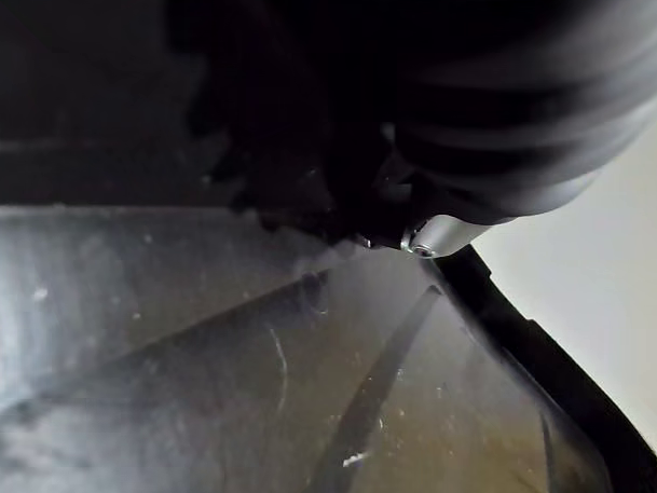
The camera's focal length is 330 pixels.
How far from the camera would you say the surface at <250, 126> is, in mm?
86 millimeters
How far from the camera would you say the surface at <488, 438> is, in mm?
140 millimeters
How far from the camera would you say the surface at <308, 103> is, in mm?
81 millimeters
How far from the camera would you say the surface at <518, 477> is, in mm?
147 millimeters
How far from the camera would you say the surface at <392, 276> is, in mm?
138 millimeters
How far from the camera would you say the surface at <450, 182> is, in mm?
86 millimeters
